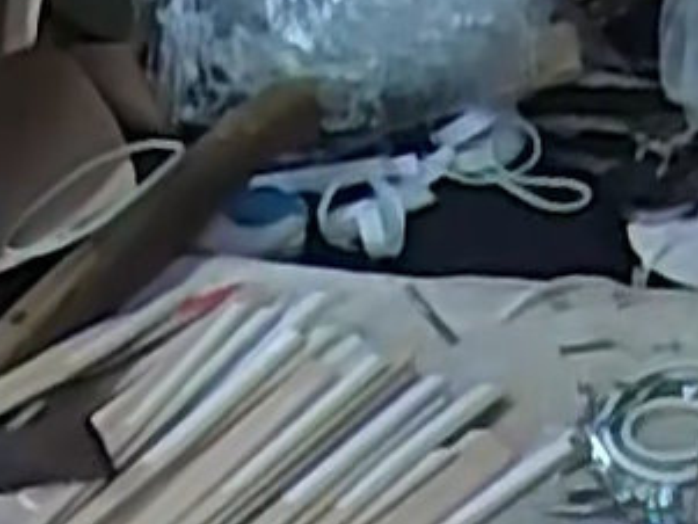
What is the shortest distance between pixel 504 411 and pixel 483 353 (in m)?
0.029

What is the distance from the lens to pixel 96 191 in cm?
60.4

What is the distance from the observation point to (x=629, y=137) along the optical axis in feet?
2.041

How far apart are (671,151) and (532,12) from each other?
70mm

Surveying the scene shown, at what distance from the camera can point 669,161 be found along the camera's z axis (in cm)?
59.9

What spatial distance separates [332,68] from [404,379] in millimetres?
170

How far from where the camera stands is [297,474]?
0.435 metres

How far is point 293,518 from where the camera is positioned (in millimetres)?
425

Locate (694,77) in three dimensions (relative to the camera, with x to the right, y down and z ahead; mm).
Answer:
(113, -60, 555)

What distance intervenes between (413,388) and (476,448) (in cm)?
2.6

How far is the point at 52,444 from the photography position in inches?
16.93

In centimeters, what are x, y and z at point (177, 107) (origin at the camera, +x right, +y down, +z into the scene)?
(-6.4, -5.8, 63.4)

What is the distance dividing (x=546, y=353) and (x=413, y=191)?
144mm

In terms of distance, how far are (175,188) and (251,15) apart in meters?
0.089

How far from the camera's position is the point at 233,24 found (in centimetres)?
62.1

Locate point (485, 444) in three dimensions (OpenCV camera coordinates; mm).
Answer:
(36, 48, 451)

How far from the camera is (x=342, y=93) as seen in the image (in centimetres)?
60.4

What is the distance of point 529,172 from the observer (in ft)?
2.069
